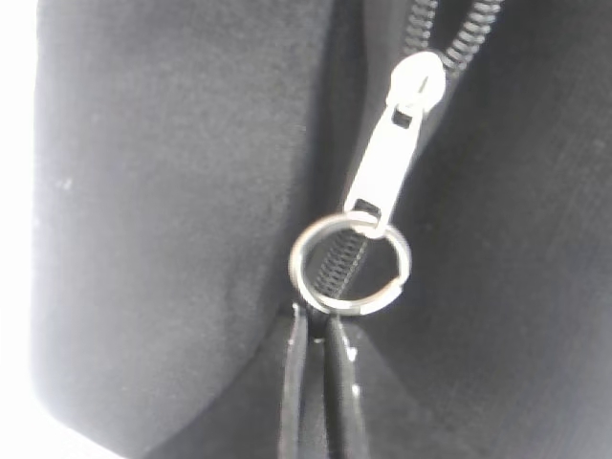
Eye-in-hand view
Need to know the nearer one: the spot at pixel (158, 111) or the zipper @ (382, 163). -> the zipper @ (382, 163)
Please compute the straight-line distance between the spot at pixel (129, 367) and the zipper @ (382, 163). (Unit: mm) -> 103 millimetres
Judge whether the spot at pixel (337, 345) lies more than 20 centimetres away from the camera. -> no
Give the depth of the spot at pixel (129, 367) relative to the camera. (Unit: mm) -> 150 millimetres
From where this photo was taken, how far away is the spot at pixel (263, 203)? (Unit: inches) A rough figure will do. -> 5 inches
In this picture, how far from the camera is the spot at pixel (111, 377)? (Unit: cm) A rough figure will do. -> 15 centimetres
